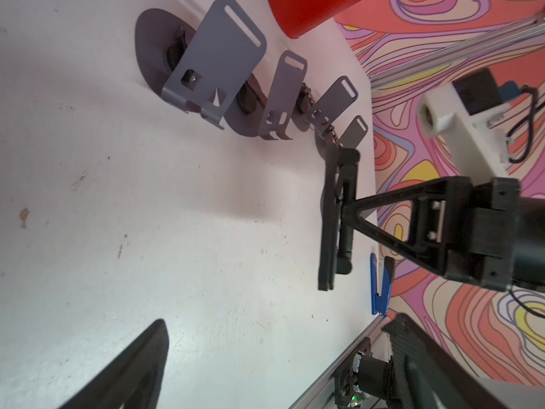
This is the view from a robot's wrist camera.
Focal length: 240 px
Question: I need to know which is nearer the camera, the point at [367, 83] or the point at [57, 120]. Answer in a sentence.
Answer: Measured from the camera, the closer of the point at [367, 83] and the point at [57, 120] is the point at [57, 120].

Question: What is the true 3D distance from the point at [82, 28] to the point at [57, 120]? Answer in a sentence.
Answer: Taking depth into account, the point at [82, 28] and the point at [57, 120] are 6.7 cm apart.

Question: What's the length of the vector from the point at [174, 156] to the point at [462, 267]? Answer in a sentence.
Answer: The straight-line distance between the point at [174, 156] and the point at [462, 267] is 24.2 cm.

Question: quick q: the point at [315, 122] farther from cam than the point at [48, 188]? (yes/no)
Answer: Yes.

